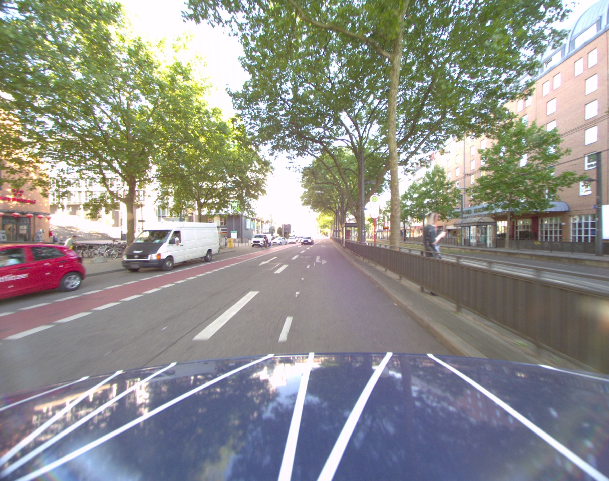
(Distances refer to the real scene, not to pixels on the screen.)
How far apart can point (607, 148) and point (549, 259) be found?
2147 centimetres

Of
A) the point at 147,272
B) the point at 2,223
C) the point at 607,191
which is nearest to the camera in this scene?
the point at 147,272

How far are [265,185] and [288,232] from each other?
157 feet

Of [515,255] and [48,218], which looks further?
[48,218]

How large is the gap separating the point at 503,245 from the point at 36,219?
52.5 m

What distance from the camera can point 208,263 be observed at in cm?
1507

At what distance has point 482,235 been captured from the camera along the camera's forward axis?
21895 millimetres

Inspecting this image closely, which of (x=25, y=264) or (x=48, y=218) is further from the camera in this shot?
(x=48, y=218)

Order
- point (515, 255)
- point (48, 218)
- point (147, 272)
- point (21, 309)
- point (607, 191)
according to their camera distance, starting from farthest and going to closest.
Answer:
point (48, 218) → point (607, 191) → point (515, 255) → point (147, 272) → point (21, 309)

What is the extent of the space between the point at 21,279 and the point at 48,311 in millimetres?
1259

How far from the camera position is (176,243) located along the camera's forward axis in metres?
11.6

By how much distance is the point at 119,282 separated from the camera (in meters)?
9.21

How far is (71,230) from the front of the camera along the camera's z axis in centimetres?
4266

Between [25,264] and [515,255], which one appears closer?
[25,264]

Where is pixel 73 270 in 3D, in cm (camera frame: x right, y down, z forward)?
(-705, 91, 729)

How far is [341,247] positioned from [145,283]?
20.1 m

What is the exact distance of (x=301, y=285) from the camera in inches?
302

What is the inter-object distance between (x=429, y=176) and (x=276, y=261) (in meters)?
28.6

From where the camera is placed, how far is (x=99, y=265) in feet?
45.2

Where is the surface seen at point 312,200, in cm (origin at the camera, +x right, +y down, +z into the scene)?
(144, -663, 3786)

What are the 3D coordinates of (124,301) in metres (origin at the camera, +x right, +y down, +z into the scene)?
(-4.87, 1.64, 6.45)

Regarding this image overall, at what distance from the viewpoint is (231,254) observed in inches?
883

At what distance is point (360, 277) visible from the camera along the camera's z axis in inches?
339
